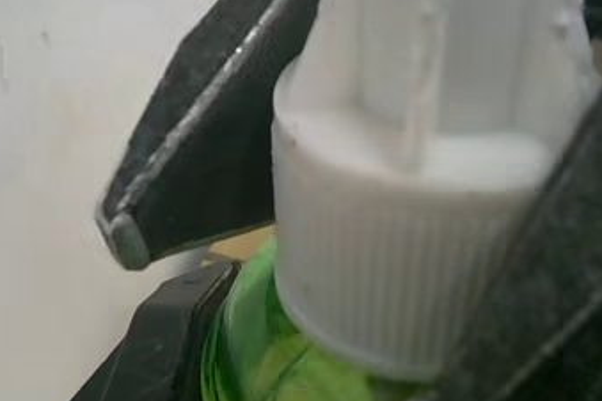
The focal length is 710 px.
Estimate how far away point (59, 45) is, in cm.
34.1
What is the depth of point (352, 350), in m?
0.058
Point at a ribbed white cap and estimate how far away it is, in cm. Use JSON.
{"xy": [393, 188], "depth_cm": 5.1}
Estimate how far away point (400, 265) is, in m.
0.053
